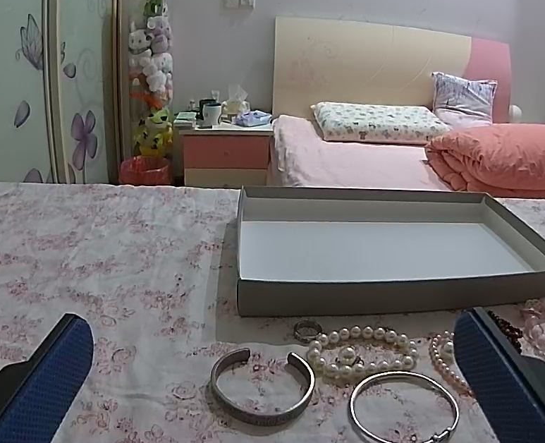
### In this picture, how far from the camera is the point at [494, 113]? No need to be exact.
About 94 inches

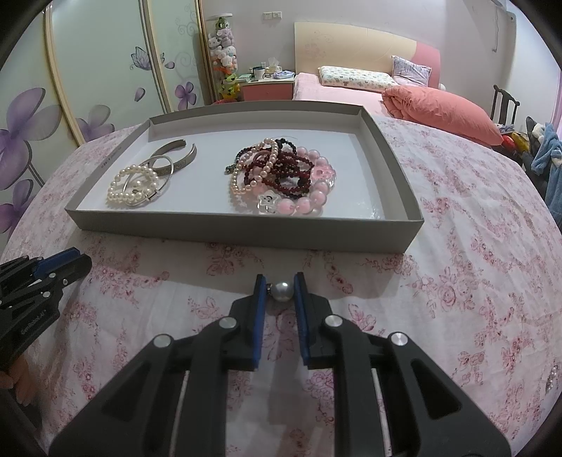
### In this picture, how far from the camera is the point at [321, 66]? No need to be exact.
About 61 inches

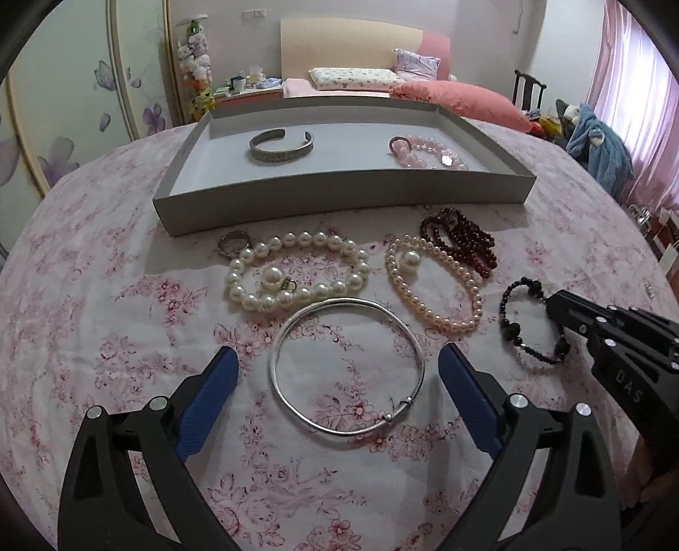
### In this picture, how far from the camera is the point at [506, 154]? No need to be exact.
About 9 inches

